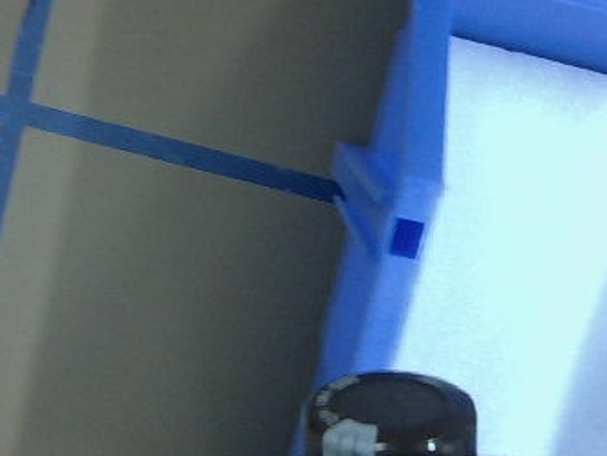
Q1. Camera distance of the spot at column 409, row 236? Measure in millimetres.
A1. 254 mm

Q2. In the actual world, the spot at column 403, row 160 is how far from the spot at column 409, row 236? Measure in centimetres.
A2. 2.3 cm

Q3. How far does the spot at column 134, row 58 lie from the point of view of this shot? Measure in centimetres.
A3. 34.5 cm

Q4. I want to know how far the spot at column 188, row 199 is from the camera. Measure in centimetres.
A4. 36.0 cm

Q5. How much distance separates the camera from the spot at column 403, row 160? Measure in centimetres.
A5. 25.4 cm

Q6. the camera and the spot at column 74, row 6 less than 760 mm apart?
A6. yes

